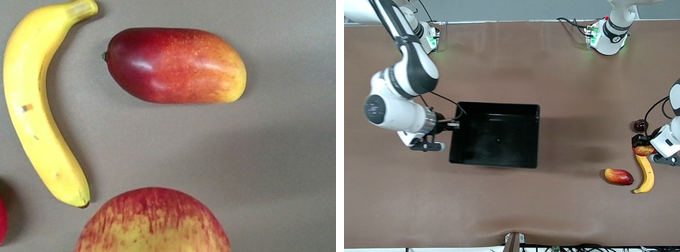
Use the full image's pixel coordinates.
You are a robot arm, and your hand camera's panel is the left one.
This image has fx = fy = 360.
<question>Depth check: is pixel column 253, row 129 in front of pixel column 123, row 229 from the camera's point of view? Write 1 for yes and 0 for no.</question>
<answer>0</answer>
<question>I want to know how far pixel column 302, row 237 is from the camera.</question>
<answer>about 365 mm</answer>
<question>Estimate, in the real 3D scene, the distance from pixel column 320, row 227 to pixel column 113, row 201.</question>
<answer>about 292 mm</answer>
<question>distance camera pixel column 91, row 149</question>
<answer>about 354 mm</answer>
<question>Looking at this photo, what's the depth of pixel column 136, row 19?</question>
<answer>about 337 mm</answer>
